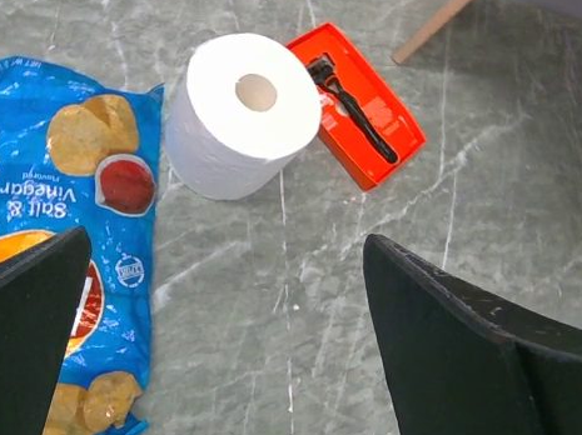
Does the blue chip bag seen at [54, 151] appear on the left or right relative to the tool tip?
Left.
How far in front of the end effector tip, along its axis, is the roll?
0.192 m.
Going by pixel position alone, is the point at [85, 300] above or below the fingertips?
Below.
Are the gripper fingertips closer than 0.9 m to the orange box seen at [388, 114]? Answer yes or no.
Yes.
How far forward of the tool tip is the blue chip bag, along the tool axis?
0.174 m.
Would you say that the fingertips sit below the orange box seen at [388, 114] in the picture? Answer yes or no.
Yes.
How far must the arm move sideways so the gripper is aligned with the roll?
Right by 0.003 m.
